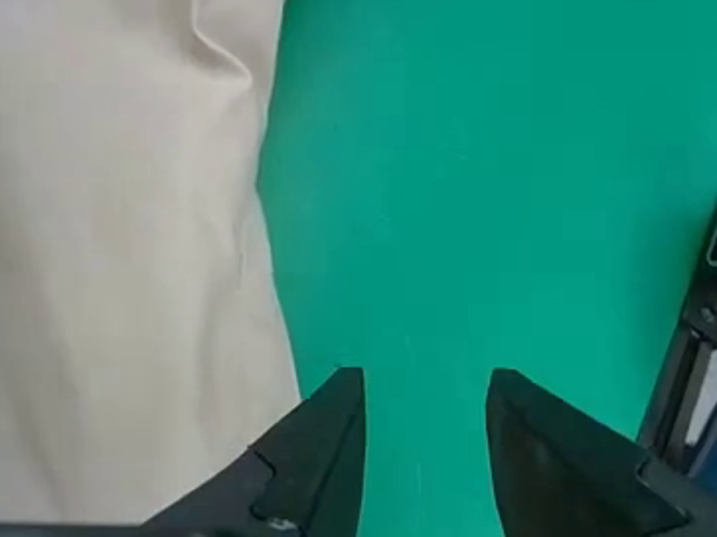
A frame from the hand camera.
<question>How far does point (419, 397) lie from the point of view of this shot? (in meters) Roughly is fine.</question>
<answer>Depth: 0.22 m.</answer>
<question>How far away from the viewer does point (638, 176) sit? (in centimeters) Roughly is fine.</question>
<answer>28 cm.</answer>
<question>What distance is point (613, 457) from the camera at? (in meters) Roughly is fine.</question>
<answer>0.07 m or so.</answer>
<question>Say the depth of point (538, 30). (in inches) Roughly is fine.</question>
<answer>I'd estimate 11 in.</answer>
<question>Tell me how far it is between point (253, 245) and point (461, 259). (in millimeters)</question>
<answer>About 79 mm, straight-line.</answer>
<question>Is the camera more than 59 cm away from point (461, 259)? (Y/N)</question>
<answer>N</answer>
